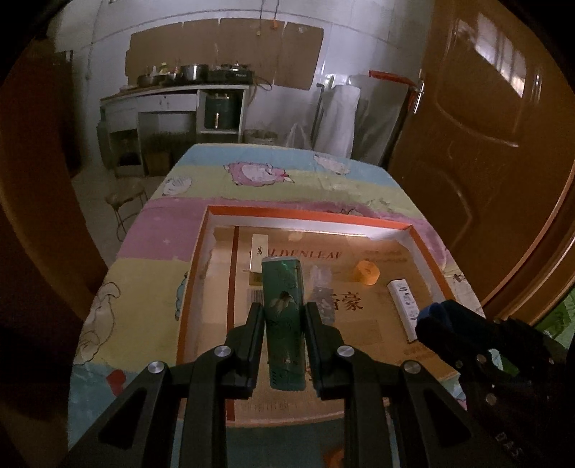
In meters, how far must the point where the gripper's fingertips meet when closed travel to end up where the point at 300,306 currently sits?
0.01

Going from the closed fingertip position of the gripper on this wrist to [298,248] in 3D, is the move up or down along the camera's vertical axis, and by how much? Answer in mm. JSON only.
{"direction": "up", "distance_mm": 38}

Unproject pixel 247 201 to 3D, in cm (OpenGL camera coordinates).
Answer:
(-5.9, 7.8, -33.2)

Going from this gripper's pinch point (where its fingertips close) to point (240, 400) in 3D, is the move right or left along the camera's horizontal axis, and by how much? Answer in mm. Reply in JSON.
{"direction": "left", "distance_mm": 35}

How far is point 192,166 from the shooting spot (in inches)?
15.69

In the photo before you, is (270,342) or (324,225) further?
(324,225)

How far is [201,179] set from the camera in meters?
0.36

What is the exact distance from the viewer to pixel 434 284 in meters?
0.25

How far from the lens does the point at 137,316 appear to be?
0.17 meters

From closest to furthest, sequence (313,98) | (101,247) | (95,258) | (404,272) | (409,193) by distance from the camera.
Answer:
(95,258) < (404,272) < (409,193) < (101,247) < (313,98)

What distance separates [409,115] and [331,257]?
3.350 feet

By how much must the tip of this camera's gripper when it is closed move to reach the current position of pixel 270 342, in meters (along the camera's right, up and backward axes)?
(-0.008, -0.016, 0.014)

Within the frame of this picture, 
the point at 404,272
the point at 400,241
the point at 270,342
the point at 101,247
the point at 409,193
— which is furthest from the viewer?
the point at 101,247

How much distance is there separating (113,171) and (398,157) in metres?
2.31

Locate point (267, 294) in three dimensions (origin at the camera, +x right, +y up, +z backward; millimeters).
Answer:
(-10, -24, -123)

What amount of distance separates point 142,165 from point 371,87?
191.6 centimetres

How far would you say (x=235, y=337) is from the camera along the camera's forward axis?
0.300ft

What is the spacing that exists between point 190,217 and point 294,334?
0.768ft

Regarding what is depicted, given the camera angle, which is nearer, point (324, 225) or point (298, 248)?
point (298, 248)

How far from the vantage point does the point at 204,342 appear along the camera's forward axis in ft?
0.56

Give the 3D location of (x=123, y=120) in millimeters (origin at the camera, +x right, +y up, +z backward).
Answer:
(-1260, 1020, -1133)

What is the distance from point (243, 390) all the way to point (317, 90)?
2137 mm

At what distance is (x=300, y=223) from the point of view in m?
0.29

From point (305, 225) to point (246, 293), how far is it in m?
0.12

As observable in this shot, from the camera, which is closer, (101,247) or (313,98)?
(101,247)

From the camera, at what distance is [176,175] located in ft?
1.20

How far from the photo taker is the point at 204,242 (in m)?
0.24
